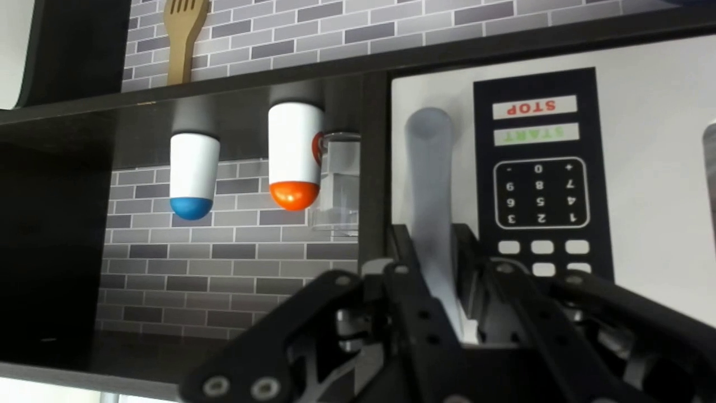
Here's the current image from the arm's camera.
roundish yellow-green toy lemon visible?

No.

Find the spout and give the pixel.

Can't see any spout.

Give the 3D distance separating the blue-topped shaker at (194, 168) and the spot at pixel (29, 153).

6.3 inches.

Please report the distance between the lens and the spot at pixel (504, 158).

7.1 inches.

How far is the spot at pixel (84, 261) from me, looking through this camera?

15.5 inches.

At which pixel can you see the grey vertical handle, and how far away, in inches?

(429, 162), 6.6 inches

